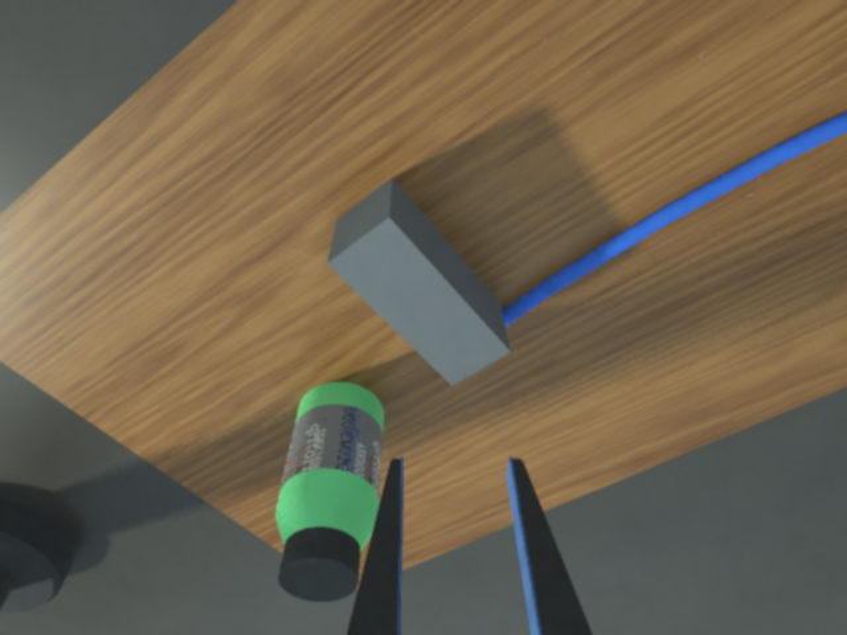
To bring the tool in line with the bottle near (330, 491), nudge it left.
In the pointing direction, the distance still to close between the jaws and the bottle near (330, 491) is 5.6cm.
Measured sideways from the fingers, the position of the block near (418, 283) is 0.8cm left.
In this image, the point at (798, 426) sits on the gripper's right.
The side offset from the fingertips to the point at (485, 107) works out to 1.6cm right.
